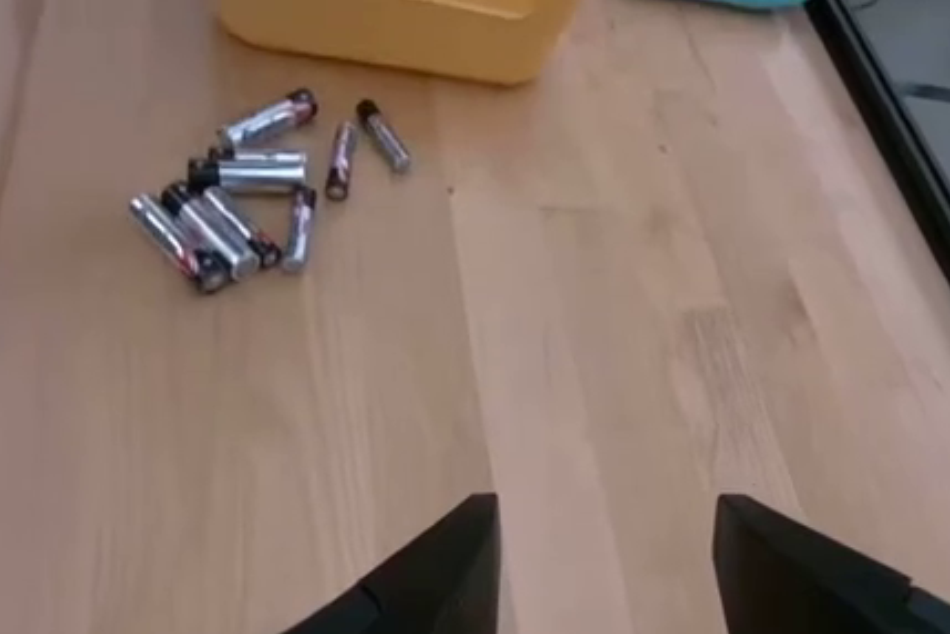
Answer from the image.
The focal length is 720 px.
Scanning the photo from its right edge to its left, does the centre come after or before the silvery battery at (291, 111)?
before

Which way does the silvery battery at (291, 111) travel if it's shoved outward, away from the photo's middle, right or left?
left

